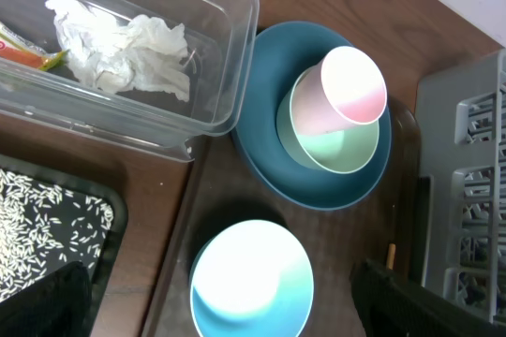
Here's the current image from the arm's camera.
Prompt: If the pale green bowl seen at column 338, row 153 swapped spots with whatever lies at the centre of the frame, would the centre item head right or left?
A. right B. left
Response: A

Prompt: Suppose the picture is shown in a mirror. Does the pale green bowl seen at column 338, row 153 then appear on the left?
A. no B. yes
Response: B

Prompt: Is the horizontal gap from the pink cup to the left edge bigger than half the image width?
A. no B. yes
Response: B

